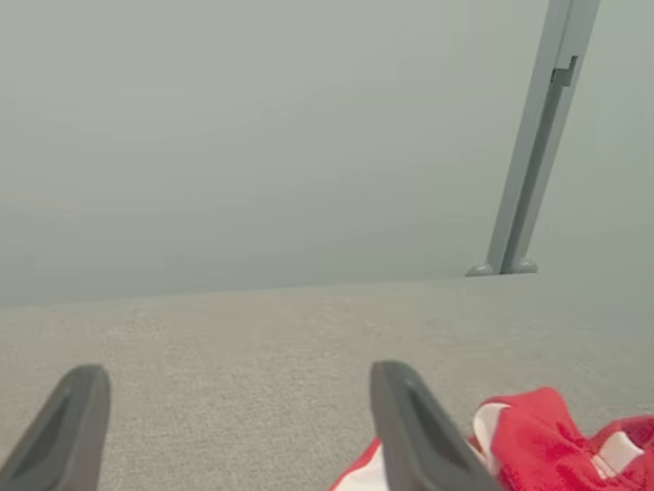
Query: Depth estimate for point (443,309), please. Measure in m. Just the number.
Result: 0.500
Query: Depth estimate for point (124,475), please. Measure in m. Just the number.
Result: 0.277
Query: Depth estimate for point (287,422), please. Measure in m. Just the number.
Result: 0.334
Query: Depth estimate for point (434,447), please. Measure in m. Just the number.
Result: 0.086
